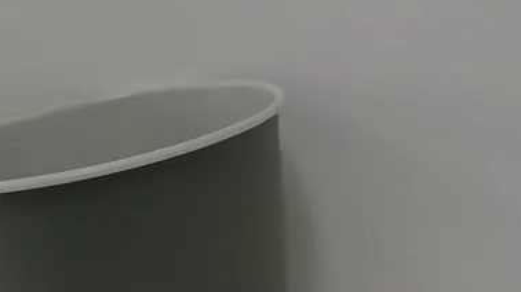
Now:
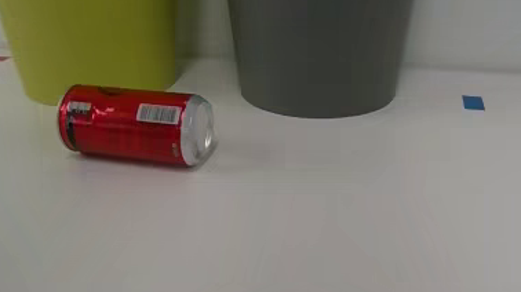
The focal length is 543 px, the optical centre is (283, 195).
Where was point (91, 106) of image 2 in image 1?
out of view
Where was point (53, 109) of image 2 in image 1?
out of view
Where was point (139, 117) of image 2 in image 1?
out of view
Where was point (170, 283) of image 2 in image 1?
out of view
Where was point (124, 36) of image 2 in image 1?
out of view
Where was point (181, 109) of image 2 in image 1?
out of view
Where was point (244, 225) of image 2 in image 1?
out of view
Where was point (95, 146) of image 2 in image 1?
out of view
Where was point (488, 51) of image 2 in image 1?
out of view
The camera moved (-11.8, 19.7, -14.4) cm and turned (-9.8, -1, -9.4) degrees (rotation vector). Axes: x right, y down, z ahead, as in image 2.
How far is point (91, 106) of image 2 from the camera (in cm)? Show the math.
Same point in image 1: out of view, so can't triangulate
Depth by eye: about 38.9 cm
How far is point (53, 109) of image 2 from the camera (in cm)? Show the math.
Same point in image 1: out of view, so can't triangulate
Depth by eye: about 50.8 cm
